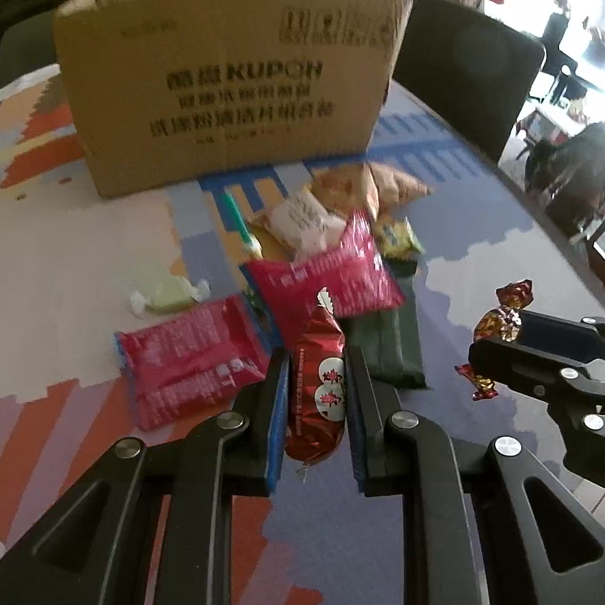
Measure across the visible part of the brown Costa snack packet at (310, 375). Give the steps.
Real size ~ 1.7 cm
Opposite edges: (291, 374), (343, 379)
Apparent size = sqrt((343 - 291)**2 + (379 - 374)**2) = 52 px
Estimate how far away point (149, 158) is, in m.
0.210
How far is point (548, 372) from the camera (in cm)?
10.5
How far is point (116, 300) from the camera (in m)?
0.180
